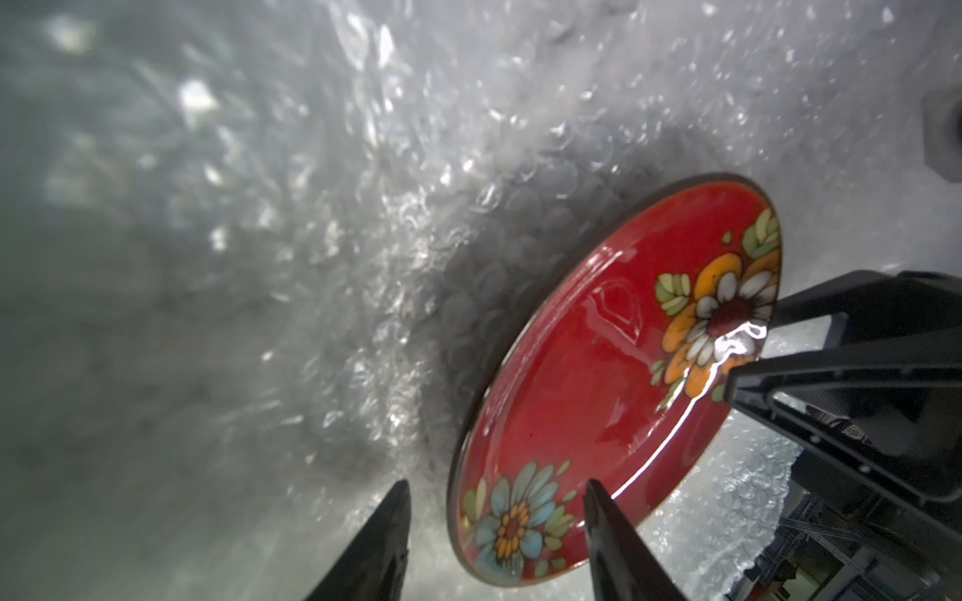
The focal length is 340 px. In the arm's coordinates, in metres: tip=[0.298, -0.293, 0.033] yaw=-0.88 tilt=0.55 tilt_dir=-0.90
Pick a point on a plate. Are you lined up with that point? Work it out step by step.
Plate: pixel (494, 484)
Going straight down, the gripper lands at: (477, 474)
Gap right in the picture ≈ 0.007 m
Gap up in the picture ≈ -0.012 m
Picture right, in the arm's axes = (cos(yaw), sin(yaw)) = (cos(-0.88), sin(-0.88)) = (0.637, -0.771)
Picture up, in the arm's axes = (-sin(yaw), cos(yaw)) = (0.771, 0.637)
Move = gap right * picture right + gap up * picture up = 0.007 * (0.637, -0.771) + (-0.012) * (0.771, 0.637) = (-0.005, -0.013) m
Target = tip + move = (0.298, -0.293) + (-0.005, -0.013) = (0.293, -0.306) m
Length of the move = sqrt((-0.005)^2 + (-0.013)^2) = 0.014 m
Lined up (within 0.02 m)? 0.014 < 0.02, so yes
